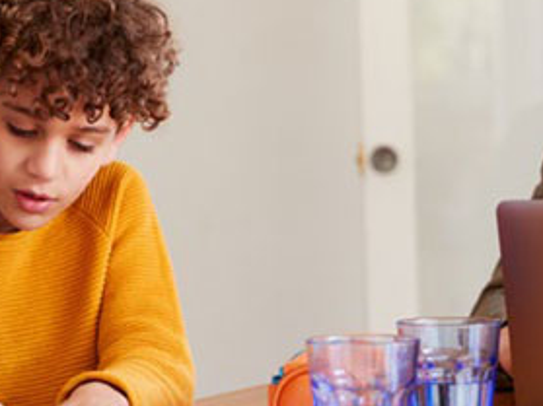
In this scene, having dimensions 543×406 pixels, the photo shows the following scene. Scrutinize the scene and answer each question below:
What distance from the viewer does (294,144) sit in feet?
13.0

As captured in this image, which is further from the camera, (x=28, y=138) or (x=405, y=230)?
(x=405, y=230)

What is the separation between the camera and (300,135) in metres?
3.96

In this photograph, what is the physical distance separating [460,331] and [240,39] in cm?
274

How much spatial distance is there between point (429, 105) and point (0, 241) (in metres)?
2.04

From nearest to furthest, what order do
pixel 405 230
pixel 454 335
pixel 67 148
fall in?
pixel 454 335 → pixel 67 148 → pixel 405 230

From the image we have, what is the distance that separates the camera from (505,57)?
11.8 ft

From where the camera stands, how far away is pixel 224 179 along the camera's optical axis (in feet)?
13.2

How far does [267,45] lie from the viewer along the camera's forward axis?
3961mm

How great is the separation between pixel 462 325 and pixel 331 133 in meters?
2.67

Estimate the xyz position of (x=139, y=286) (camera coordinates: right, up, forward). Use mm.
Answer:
(-130, -82, 1708)

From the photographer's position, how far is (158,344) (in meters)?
1.64

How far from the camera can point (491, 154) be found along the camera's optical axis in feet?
11.8

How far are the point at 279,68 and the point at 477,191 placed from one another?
0.61 m

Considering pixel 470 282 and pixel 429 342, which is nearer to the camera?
pixel 429 342

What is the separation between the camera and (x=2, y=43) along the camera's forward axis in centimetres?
162

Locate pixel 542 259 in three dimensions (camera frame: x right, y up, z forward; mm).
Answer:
(218, -46, 1412)

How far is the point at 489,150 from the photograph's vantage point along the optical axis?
3608 mm

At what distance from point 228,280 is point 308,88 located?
479 mm

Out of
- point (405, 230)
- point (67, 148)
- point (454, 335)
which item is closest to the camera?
point (454, 335)

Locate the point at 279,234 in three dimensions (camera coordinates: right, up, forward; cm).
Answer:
(2, -7, 398)

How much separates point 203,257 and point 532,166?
83 centimetres

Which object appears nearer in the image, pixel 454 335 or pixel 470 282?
pixel 454 335
